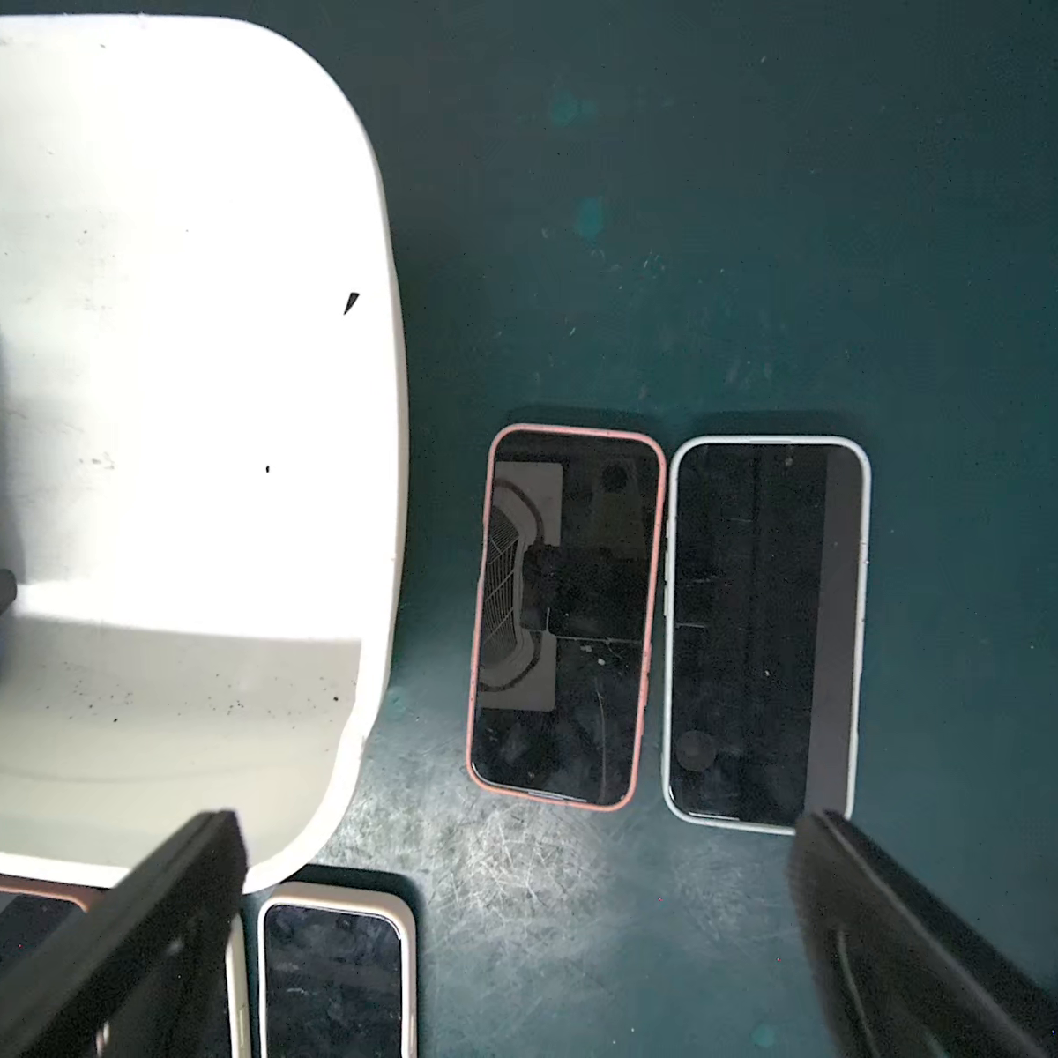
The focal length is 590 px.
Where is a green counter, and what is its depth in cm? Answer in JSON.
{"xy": [1011, 275], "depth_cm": 23.1}
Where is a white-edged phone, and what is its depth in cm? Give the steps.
Pixel: (764, 632)
Opposite edges: (759, 832), (771, 437)
Span in the image = sqrt((771 - 759)^2 + (832 - 437)^2) = 395 px
True span ≈ 15.6 cm
Distance = focal length * true span / span in the image = 590 * 15.6 / 395 = 23.3 cm
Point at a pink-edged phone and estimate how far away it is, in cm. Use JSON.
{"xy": [562, 614], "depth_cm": 25.8}
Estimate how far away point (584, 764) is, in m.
0.261
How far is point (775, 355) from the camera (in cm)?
24.4
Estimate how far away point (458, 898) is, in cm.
27.9
